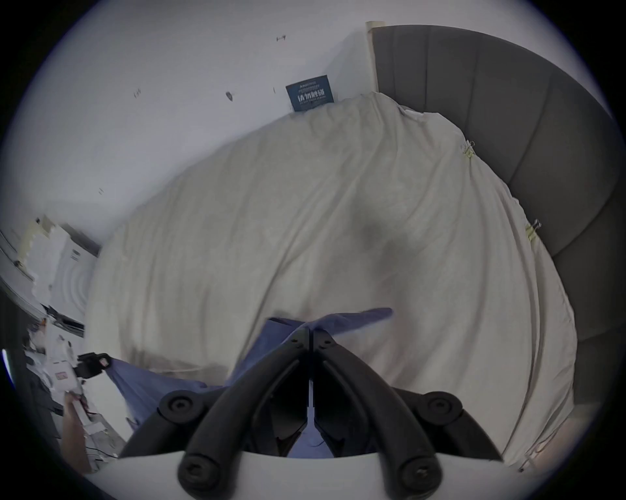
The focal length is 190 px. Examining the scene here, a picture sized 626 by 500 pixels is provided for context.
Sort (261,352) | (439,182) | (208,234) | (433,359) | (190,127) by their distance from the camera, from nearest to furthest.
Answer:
(433,359) < (261,352) < (439,182) < (208,234) < (190,127)

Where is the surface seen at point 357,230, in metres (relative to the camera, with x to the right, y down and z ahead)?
(0.064, -0.029, 0.262)

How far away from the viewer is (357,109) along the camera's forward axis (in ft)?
1.508

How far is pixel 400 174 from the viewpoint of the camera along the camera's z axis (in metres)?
0.279

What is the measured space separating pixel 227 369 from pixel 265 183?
36.9 cm

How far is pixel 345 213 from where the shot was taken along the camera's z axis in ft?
0.916

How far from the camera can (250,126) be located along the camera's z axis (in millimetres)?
659

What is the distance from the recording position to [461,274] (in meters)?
0.188

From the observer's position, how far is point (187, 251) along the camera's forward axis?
0.363 m

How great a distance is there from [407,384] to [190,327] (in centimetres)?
35.2

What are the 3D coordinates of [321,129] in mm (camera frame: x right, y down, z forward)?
(24, -337, 446)

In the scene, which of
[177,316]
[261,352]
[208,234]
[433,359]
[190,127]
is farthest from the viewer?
[190,127]

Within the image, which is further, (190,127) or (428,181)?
(190,127)

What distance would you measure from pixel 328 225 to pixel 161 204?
707 millimetres

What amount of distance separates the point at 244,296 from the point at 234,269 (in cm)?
5.6

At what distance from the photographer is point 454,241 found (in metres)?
0.206

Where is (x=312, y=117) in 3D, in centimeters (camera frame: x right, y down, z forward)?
(-0.1, -45.1, 52.1)

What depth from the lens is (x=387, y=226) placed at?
0.250 m

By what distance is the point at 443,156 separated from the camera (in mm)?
257

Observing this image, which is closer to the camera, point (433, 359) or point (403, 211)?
point (433, 359)

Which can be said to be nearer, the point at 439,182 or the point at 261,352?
the point at 261,352

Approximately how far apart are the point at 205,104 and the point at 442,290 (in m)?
0.934

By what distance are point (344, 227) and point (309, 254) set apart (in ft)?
0.212
